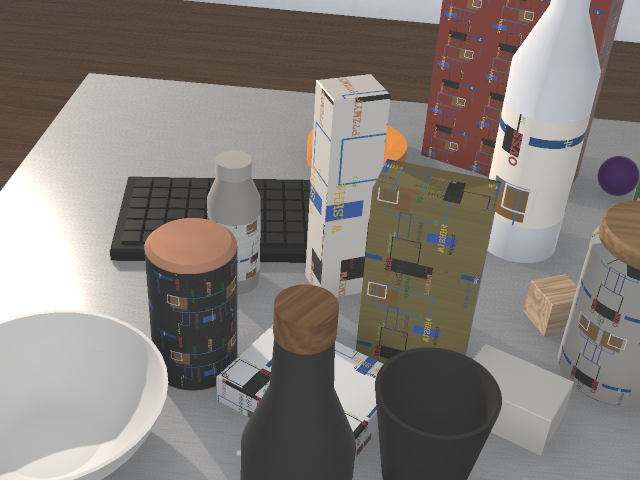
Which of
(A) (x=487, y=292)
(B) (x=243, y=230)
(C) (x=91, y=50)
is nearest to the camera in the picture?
(B) (x=243, y=230)

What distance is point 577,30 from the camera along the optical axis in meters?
0.709

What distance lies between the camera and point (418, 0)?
353.7cm

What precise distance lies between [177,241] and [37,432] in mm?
170

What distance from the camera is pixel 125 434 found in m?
0.612

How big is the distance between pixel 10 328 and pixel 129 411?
11.0 cm

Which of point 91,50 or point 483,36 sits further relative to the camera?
point 91,50

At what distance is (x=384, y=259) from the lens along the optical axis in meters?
0.643

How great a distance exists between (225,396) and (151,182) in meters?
0.307

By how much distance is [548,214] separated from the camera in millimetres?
795

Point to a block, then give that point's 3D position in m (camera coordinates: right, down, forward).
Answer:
(550, 303), at (0.193, 0.053, 0.721)

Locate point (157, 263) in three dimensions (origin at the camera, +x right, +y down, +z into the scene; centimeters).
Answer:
(-11.3, 1.6, 59.9)

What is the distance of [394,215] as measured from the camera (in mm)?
619

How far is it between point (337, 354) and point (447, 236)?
131mm

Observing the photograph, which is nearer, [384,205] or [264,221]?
[384,205]

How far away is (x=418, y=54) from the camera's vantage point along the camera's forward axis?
3.312 meters

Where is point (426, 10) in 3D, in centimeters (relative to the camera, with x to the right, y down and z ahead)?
(43.9, -94.6, 355.7)

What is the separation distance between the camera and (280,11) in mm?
3604
